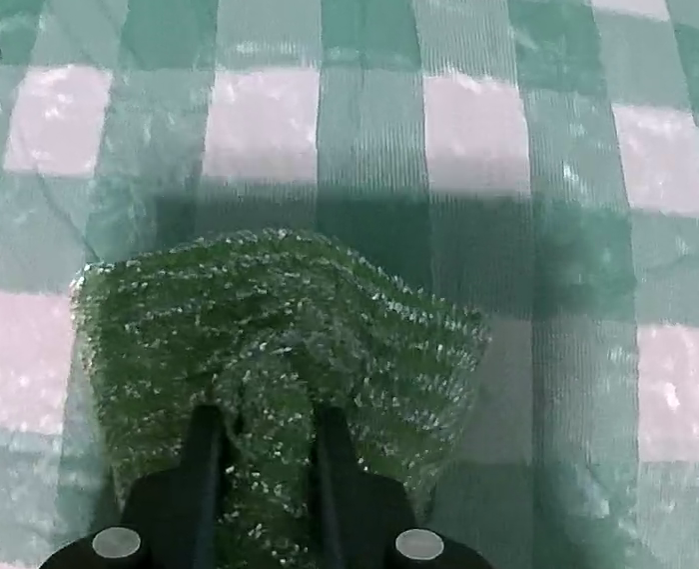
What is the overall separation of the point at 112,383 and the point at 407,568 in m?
0.08

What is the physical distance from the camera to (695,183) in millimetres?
158

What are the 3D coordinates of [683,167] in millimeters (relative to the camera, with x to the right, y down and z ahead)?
(98, -33, 159)

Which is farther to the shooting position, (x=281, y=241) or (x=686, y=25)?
(x=686, y=25)

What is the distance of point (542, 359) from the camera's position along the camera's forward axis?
14.4 cm

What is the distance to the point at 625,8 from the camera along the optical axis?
0.17m

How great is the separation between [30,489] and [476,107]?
15.0cm

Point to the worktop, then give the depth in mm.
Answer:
[492, 27], 166 mm

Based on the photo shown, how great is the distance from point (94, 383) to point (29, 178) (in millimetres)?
62

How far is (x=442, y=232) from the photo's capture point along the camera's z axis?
0.497ft

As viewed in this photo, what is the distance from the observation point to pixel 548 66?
0.16 meters

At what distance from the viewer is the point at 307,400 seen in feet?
0.39

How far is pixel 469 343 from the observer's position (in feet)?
0.44

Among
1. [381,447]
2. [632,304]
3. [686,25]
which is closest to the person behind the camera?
[381,447]

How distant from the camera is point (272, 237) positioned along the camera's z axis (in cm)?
13.1

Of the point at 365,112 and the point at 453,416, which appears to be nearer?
the point at 453,416

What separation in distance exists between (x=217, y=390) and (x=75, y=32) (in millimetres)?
116

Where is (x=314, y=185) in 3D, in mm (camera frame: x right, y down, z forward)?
(-9, -25, 153)
